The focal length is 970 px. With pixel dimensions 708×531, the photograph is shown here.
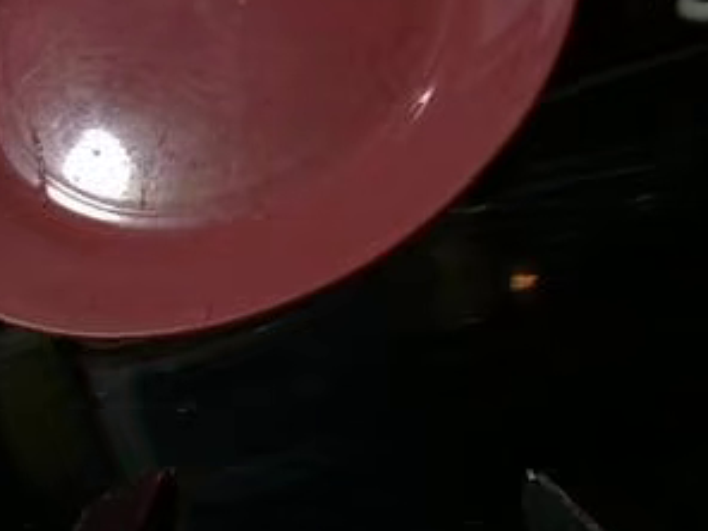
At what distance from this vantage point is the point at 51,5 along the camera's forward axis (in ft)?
1.001

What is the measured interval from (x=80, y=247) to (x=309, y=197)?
0.213ft

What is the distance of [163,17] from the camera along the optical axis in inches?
11.35

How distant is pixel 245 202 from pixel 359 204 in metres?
0.037

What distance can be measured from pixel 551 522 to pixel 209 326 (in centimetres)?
13.1

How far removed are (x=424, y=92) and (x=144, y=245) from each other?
0.082m

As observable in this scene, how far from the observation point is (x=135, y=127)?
27.6 cm

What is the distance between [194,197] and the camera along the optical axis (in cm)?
26.1

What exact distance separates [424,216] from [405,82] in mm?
47

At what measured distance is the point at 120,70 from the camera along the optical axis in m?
0.286

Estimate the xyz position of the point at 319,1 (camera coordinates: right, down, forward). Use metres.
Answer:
(-0.010, -0.071, 0.266)

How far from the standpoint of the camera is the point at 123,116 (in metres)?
0.279

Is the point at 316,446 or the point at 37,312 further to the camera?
the point at 316,446

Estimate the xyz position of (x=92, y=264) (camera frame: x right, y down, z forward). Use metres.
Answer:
(-0.069, -0.001, 0.251)

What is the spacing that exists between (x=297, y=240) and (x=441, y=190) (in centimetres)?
3.8

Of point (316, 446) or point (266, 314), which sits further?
point (316, 446)

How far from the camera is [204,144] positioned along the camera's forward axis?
266 mm

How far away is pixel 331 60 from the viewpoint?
0.261m

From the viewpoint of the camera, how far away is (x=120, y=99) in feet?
0.924

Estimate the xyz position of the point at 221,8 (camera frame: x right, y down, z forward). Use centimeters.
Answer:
(-3.8, -7.4, 28.1)

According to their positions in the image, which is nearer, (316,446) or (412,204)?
(412,204)
